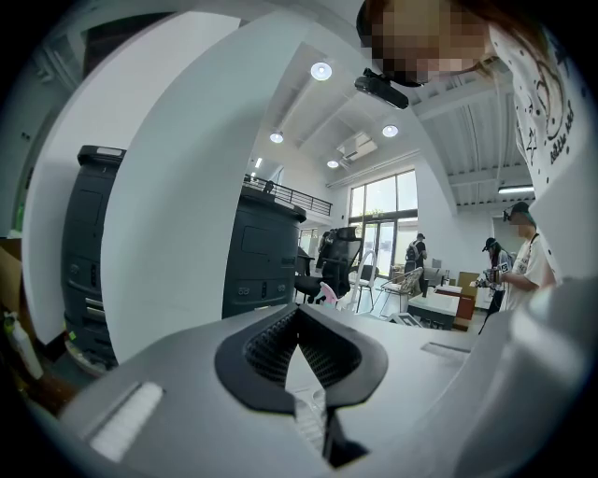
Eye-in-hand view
- Compute the depth difference, the spot at pixel (x=294, y=137) minus the spot at pixel (x=249, y=307). Report lengths in centimetres. A rough figure will do.
- 459 cm
- Give the depth of the spot at pixel (x=291, y=257) relative to the camera. Report lengths in centimetres. A rough figure will do.
- 83 cm
- I want to know how far the spot at pixel (x=245, y=158) is from the camera. Report lengths in centimetres. A rough figure will do.
- 20 cm
- Tell me how far into the scene the spot at pixel (x=191, y=217) sits, measured from the camera. Report lengths in centimetres. A rough figure will do.
- 17 cm
